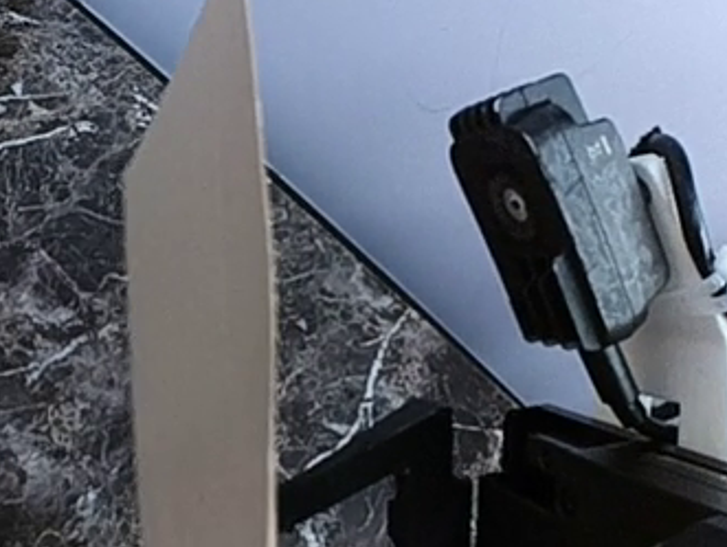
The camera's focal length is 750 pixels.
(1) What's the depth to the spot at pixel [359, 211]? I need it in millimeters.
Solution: 645 millimeters
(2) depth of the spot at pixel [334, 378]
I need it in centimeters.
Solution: 47.7 centimeters
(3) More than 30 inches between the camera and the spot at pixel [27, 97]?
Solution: No
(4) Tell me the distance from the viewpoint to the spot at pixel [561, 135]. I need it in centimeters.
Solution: 13.8 centimeters
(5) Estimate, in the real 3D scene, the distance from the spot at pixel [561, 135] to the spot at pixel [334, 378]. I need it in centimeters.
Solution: 35.6 centimeters
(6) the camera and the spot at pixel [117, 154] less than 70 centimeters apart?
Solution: Yes
